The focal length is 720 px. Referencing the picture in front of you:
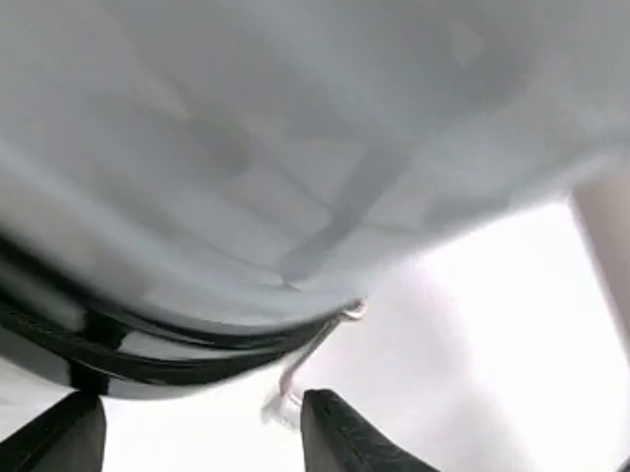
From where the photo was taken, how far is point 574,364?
22.91 inches

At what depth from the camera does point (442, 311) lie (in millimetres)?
459

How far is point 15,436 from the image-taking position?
0.346 ft

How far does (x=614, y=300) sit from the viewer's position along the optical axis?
0.702 metres

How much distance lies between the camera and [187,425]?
0.279 meters

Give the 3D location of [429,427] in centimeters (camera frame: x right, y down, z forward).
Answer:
(6.4, 10.8, 40.5)

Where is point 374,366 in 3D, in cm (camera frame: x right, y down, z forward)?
(3.1, 7.1, 38.7)

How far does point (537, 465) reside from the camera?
48.2 cm

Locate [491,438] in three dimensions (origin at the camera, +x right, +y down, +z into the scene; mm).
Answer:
(109, 126, 450)

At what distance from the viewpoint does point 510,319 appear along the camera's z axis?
20.63 inches

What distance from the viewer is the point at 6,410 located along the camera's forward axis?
22.2cm

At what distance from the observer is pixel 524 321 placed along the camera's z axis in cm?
54.2

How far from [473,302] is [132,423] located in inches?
11.37
